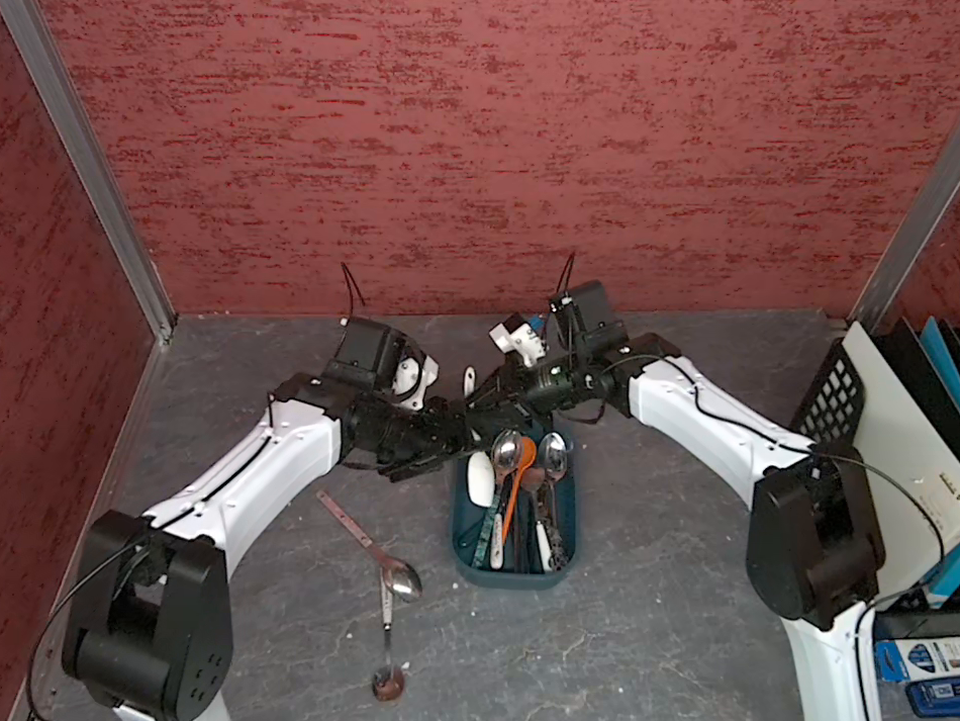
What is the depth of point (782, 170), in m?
1.046
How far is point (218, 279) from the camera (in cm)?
120.9
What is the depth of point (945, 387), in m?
0.746
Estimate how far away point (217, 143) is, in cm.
101.2
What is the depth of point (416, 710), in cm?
84.0
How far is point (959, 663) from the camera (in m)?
0.858
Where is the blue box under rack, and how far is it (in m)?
(945, 677), 0.848 m
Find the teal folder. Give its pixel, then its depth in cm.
(955, 574), 78.5 cm
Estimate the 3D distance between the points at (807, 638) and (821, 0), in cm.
72.1
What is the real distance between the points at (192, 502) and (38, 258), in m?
0.600
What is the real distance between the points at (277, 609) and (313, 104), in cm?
65.1
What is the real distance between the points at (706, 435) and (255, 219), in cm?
77.8
